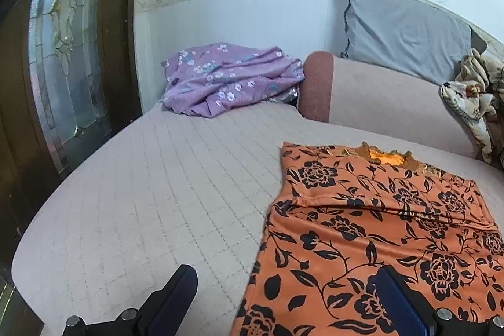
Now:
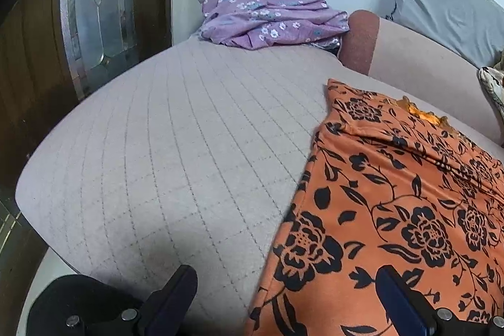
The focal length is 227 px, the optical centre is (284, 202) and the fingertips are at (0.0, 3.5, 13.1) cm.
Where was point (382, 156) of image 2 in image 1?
[332, 229]
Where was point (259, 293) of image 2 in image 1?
out of view
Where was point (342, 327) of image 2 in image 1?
out of view
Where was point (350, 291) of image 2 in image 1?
out of view
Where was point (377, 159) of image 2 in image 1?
[327, 234]
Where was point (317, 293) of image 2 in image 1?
out of view
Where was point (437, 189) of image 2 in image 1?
[395, 249]
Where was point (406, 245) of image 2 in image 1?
[359, 318]
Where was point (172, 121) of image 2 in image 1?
[137, 215]
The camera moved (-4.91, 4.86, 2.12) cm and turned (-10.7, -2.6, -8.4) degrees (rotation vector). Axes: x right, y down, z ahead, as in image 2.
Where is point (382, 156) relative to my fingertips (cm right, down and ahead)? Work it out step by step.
In image 1: (332, 229)
Lens distortion: too large to triangulate
Depth by eye ≈ 25.0 cm
Right of the camera ≈ 11.7 cm
Down from the camera ≈ -5.6 cm
From the fingertips = (right, down, depth) - fingertips = (11.7, -5.6, 25.0) - (0.0, 3.5, 13.1) = (11.7, -9.1, 11.9) cm
Between the fingers? no
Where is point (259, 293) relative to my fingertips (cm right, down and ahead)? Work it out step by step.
In image 1: out of view, so can't triangulate
Depth by eye ≈ 16.0 cm
Right of the camera ≈ -1.9 cm
Down from the camera ≈ 6.8 cm
From the fingertips = (right, down, depth) - fingertips = (-1.9, 6.8, 16.0) - (0.0, 3.5, 13.1) = (-1.9, 3.3, 2.9) cm
Between the fingers? no
